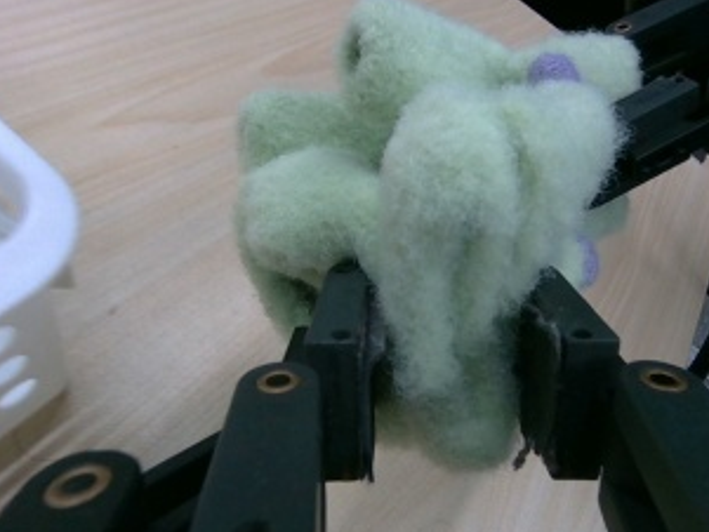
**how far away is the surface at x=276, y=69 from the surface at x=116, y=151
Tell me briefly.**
The distance from the surface at x=116, y=151 to the surface at x=276, y=69 is 98 mm.

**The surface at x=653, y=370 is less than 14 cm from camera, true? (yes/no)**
yes

